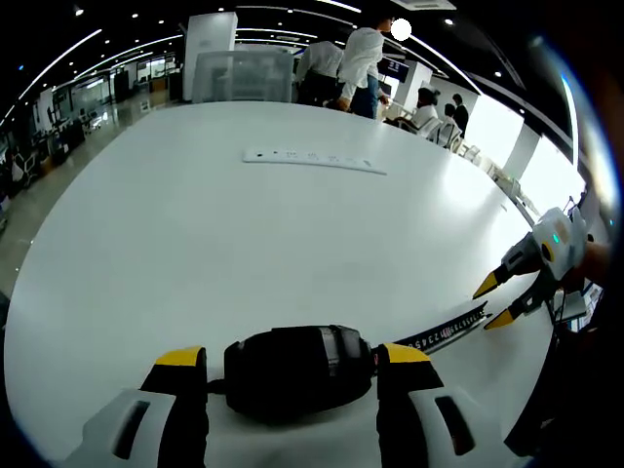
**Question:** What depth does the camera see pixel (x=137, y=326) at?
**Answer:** Close to 13.2 centimeters.

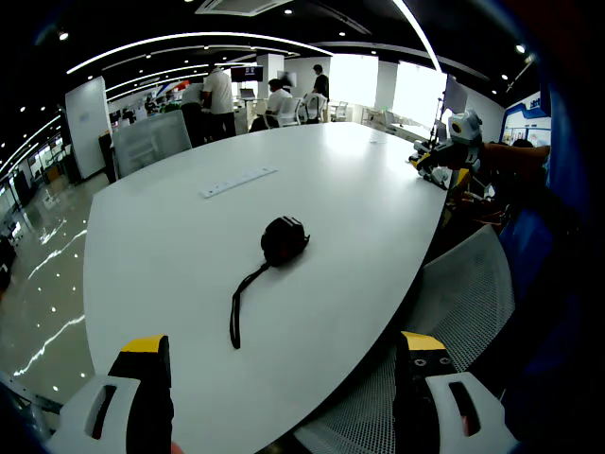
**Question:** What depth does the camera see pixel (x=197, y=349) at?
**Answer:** Close to 25.4 centimeters.

